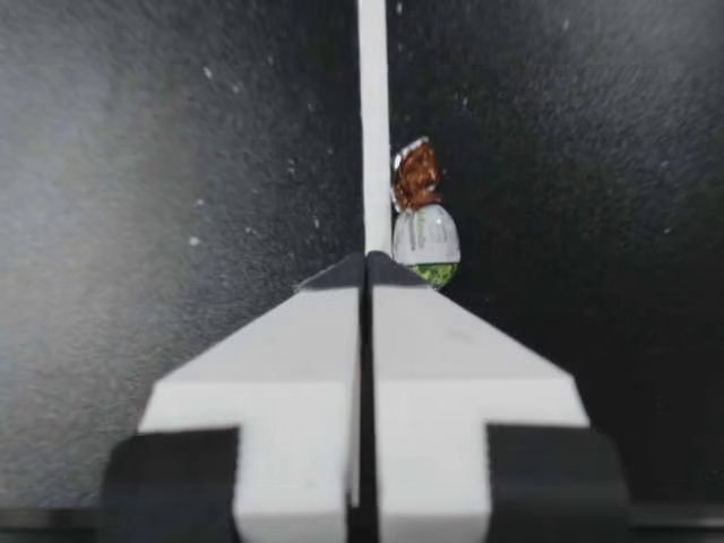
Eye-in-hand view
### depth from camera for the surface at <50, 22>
The surface at <50, 22> sits about 24.1 cm away.

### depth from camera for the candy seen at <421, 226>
The candy seen at <421, 226> sits about 22.4 cm away.

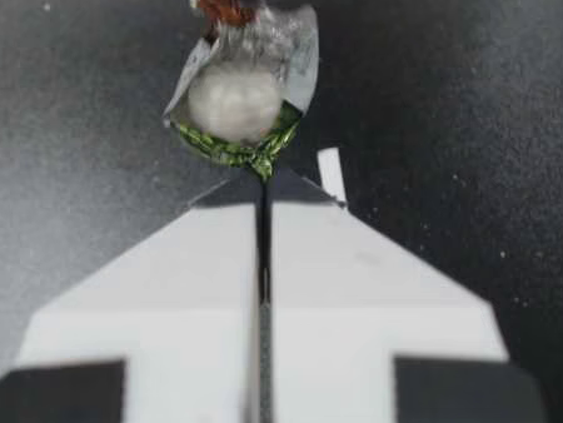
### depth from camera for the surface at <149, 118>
The surface at <149, 118> sits about 38.2 cm away.

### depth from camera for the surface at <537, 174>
The surface at <537, 174> sits about 34.6 cm away.

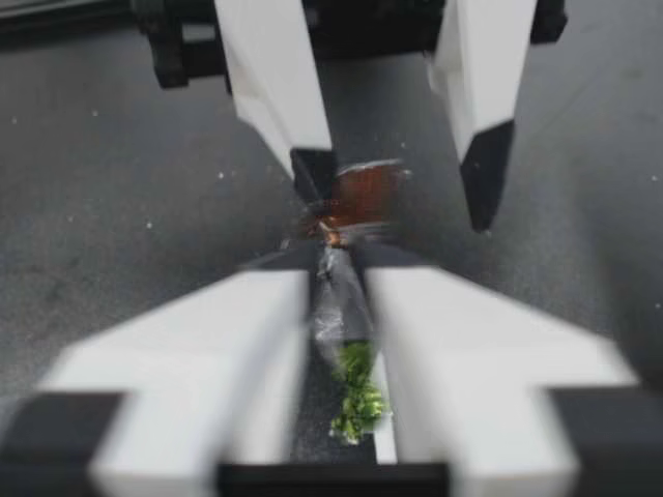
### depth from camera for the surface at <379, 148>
The surface at <379, 148> sits about 43.1 cm away.

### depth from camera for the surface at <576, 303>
The surface at <576, 303> sits about 34.8 cm away.

